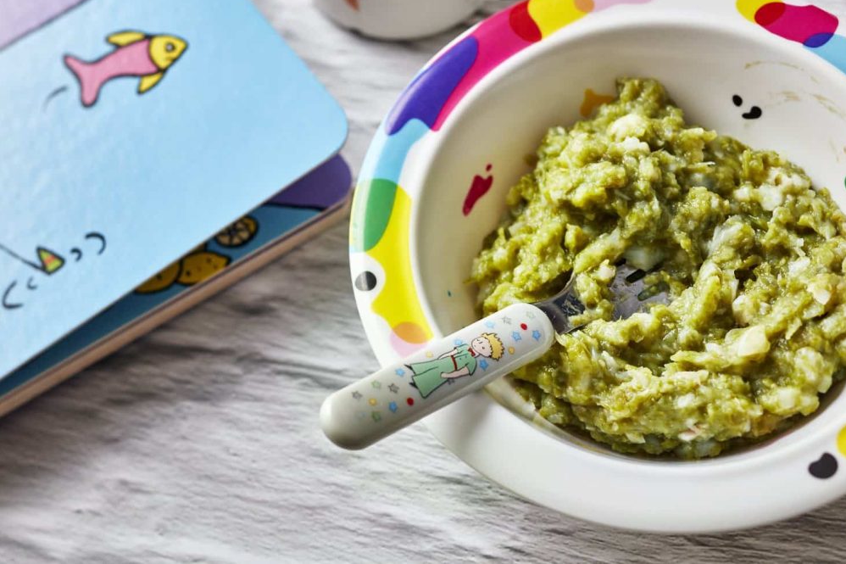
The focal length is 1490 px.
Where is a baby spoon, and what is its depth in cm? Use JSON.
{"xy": [462, 362], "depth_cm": 38.3}
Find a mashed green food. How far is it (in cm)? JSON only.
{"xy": [706, 265], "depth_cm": 41.5}
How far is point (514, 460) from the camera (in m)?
0.390
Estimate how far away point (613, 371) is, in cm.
40.4
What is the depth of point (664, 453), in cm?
41.1
